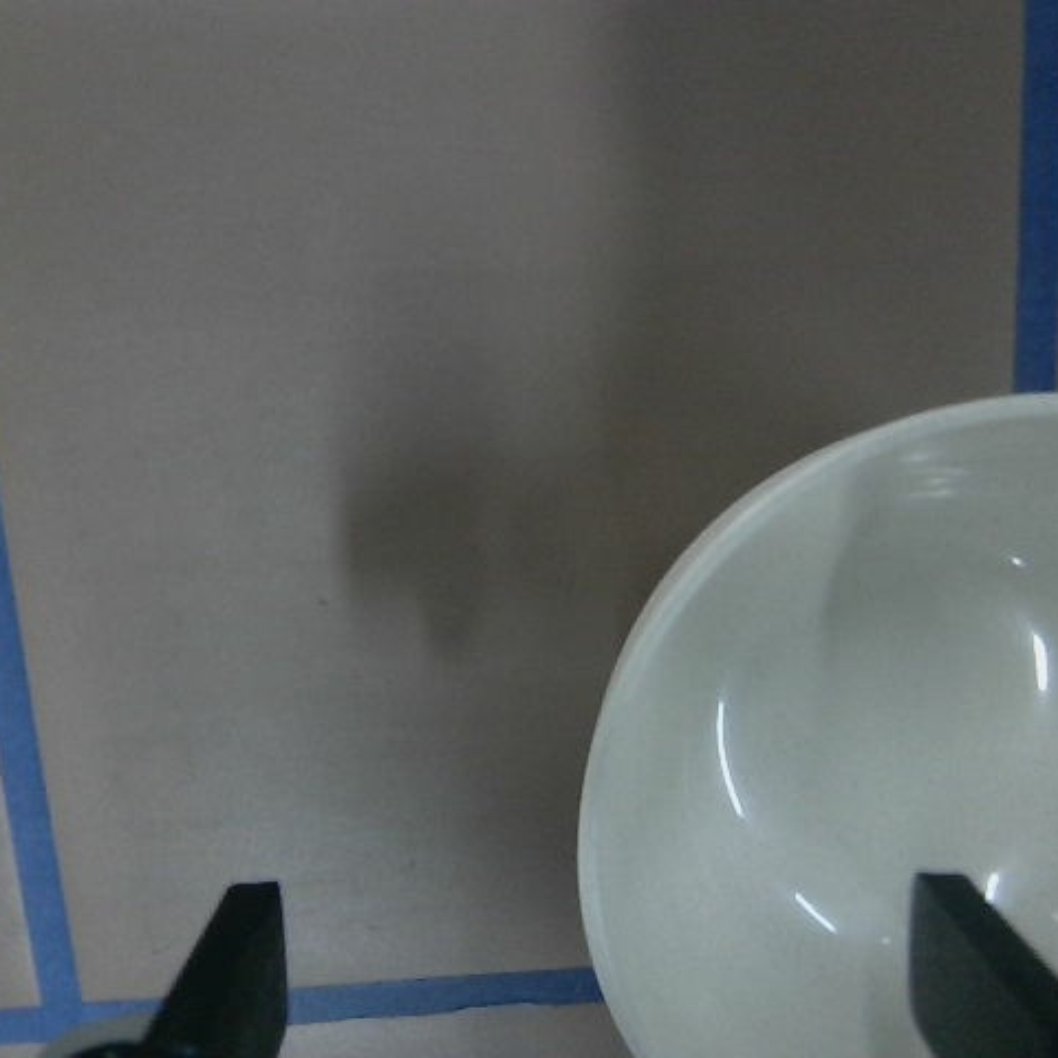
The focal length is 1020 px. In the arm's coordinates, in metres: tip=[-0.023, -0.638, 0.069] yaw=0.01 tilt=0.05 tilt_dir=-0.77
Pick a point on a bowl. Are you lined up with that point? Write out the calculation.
Bowl: at (929, 655)
Spot straight below the gripper: (554, 730)
Offset right in the picture ≈ 0.087 m
Offset up in the picture ≈ 0.015 m
Picture right, in the arm's axes = (cos(yaw), sin(yaw)) = (cos(0.01), sin(0.01)) = (1.000, 0.010)
Picture up, in the arm's axes = (-sin(yaw), cos(yaw)) = (-0.010, 1.000)
Move = offset right · picture right + offset up · picture up = 0.087 · (1.000, 0.010) + 0.015 · (-0.010, 1.000) = (0.087, 0.016) m
New position = tip + move = (-0.023, -0.638) + (0.087, 0.016) = (0.064, -0.622) m
Distance to move = √(0.087² + 0.016²) = 0.088 m
Lined up (within 0.02 m)? 0.088 ≥ 0.02, so no
